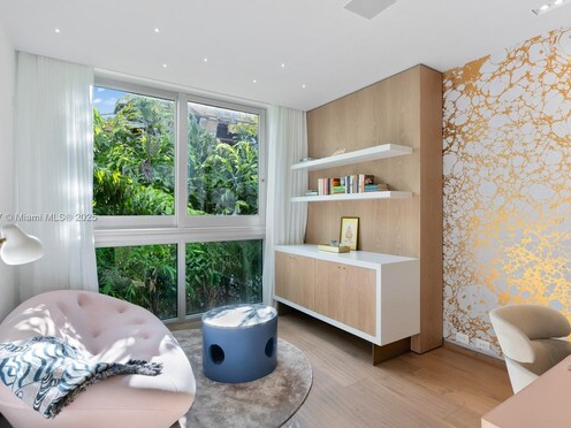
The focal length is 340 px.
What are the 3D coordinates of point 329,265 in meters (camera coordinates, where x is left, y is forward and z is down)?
(-0.44, 3.23, 0.49)

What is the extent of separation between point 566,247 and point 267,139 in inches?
129

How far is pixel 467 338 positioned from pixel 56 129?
3.98m

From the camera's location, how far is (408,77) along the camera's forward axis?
3.04 m

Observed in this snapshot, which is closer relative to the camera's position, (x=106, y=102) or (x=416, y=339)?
(x=416, y=339)

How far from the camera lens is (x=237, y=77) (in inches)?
134

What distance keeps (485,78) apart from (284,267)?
2720 millimetres

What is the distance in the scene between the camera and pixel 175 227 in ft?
12.5

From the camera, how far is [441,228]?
308 cm

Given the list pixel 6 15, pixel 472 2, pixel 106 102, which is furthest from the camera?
pixel 106 102

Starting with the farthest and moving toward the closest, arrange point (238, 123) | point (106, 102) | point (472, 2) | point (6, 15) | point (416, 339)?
1. point (238, 123)
2. point (106, 102)
3. point (416, 339)
4. point (6, 15)
5. point (472, 2)

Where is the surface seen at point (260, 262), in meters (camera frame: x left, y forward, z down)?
(0.29, 4.32, 0.62)

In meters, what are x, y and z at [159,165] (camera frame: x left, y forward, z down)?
(1.31, 3.75, -0.52)

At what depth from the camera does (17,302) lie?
2.97 metres

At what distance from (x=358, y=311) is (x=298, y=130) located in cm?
248

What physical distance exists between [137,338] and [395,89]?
9.81 ft

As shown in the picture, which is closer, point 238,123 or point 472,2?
point 472,2

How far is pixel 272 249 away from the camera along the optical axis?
415cm

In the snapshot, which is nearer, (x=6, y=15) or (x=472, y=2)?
(x=472, y=2)

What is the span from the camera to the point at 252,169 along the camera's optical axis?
4.30 metres

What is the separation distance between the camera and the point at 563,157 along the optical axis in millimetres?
2253

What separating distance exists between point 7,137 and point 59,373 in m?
2.05

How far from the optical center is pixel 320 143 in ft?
13.9
